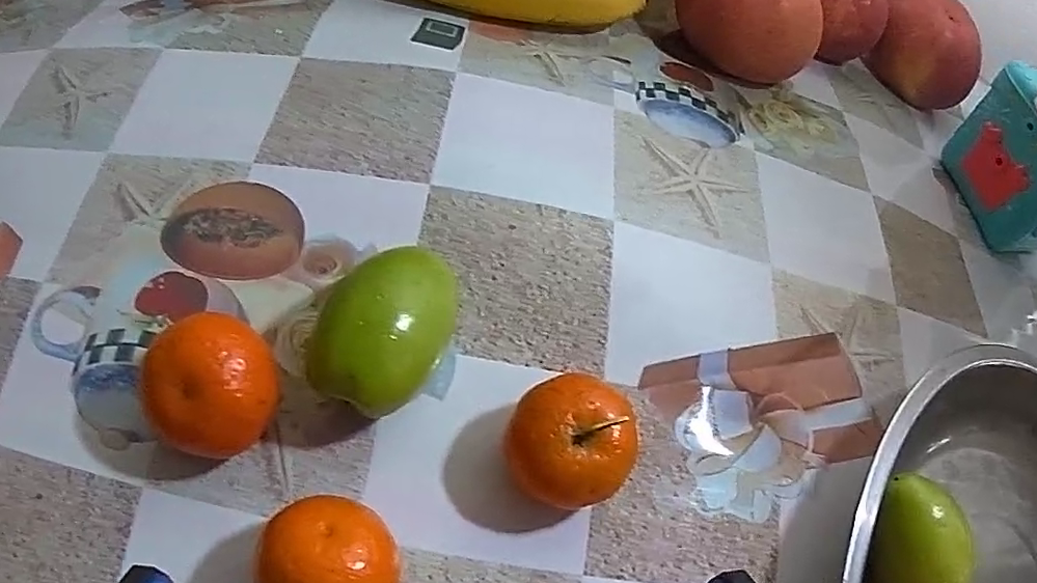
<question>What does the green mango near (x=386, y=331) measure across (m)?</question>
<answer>About 0.035 m</answer>
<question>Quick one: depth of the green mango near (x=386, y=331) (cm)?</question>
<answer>About 16.6 cm</answer>
